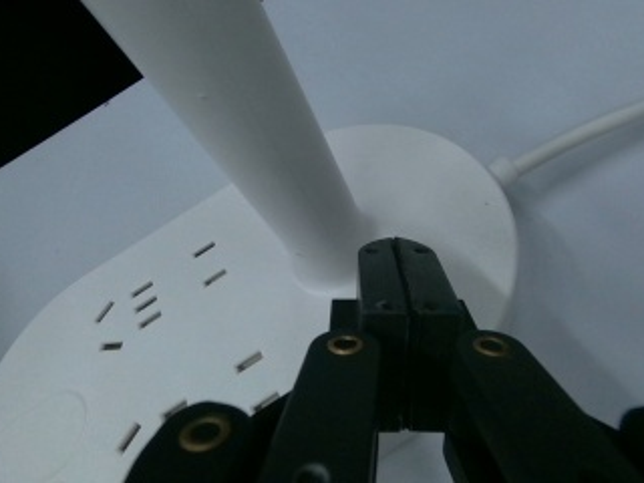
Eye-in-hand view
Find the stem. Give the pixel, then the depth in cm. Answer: (254,129), 7.9 cm
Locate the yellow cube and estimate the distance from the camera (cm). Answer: Not in the image
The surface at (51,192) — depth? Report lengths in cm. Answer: Roughly 25.6 cm
